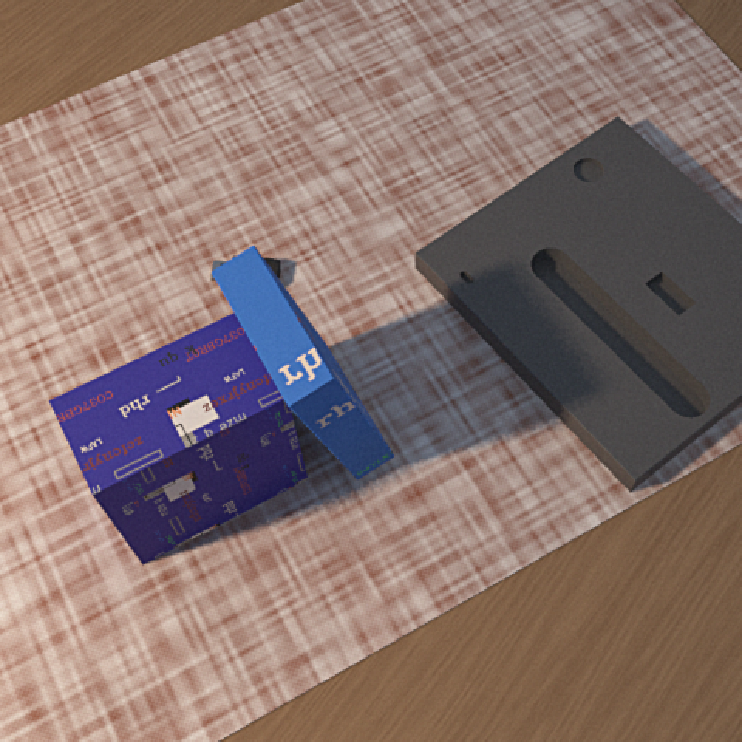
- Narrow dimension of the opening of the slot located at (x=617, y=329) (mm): 24 mm
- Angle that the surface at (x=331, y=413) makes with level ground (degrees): 90°
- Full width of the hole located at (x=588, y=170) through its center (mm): 19 mm
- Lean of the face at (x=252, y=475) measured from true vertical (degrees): 0°
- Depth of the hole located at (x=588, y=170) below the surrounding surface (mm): 4 mm
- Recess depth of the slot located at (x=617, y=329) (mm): 14 mm
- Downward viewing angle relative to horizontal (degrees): 62°
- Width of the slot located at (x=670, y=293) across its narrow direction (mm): 14 mm
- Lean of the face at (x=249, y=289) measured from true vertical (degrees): 77°
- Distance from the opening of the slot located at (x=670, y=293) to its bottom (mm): 7 mm
